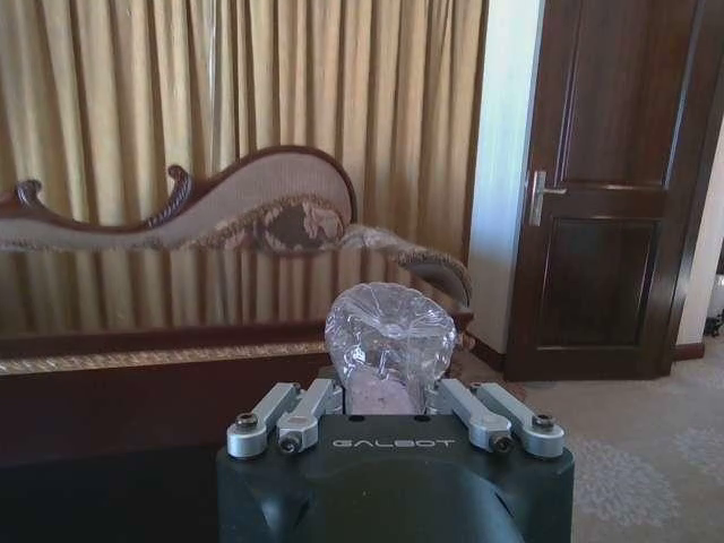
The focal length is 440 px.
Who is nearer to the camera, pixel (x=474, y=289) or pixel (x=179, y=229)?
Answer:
pixel (x=179, y=229)
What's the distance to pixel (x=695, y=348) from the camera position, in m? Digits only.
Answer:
2.43
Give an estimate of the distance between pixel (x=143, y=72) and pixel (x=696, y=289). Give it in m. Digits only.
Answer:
3.11
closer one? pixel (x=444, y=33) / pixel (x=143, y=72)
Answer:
pixel (x=143, y=72)
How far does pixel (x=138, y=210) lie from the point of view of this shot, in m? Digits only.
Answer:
2.40
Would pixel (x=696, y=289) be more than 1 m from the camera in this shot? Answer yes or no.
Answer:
Yes.
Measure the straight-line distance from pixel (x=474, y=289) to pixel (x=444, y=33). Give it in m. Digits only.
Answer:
1.56
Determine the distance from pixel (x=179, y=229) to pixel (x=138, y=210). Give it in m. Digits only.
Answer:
0.65
